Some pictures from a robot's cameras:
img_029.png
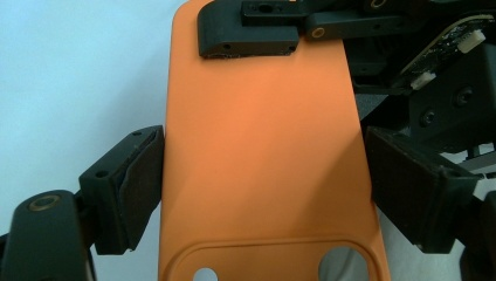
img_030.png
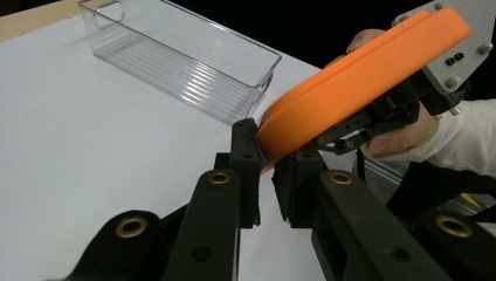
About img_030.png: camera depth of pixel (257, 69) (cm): 44.6
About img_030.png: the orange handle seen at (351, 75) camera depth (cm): 8.4
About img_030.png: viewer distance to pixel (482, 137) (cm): 27.2
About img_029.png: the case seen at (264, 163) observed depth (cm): 8.6
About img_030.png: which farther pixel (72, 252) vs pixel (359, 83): pixel (72, 252)
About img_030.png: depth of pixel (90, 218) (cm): 22.9
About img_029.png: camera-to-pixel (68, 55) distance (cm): 19.2
